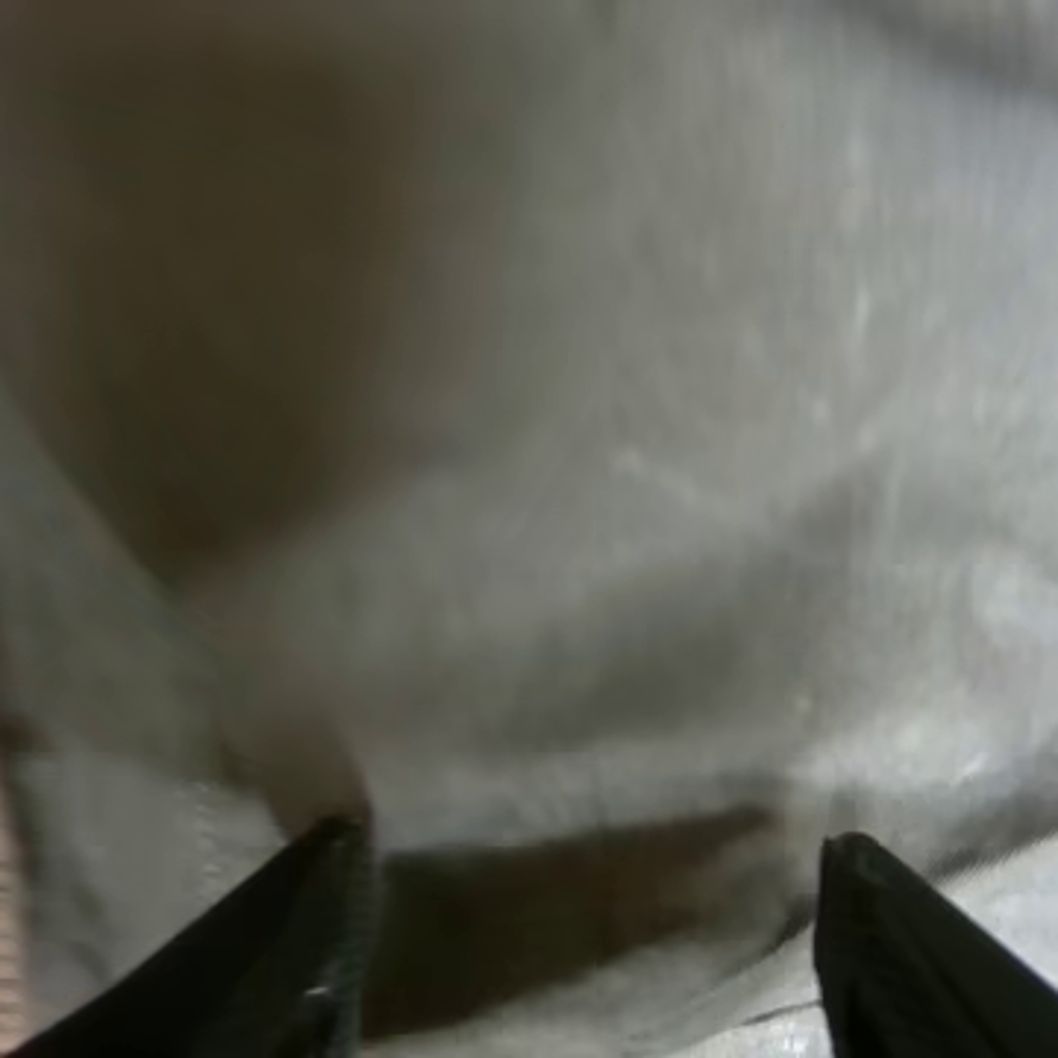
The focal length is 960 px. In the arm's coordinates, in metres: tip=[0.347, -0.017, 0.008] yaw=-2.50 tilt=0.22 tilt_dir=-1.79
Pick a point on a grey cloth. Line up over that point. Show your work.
Grey cloth: pixel (697, 430)
Spot straight below the gripper: (569, 779)
Error right in the picture ≈ 0.014 m
Error up in the picture ≈ 0.041 m
Picture right, in the arm's axes = (cos(yaw), sin(yaw)) = (cos(-2.50), sin(-2.50)) = (-0.801, -0.598)
Picture up, in the arm's axes = (-sin(yaw), cos(yaw)) = (0.598, -0.801)
Move = error right × picture right + error up × picture up = 0.014 × (-0.801, -0.598) + 0.041 × (0.598, -0.801) = (0.013, -0.041) m
New position = tip + move = (0.347, -0.017) + (0.013, -0.041) = (0.360, -0.058) m
Distance to move = √(0.013² + (-0.041)²) = 0.043 m
Lined up already (within 0.02 m)? 0.043 ≥ 0.02, so no
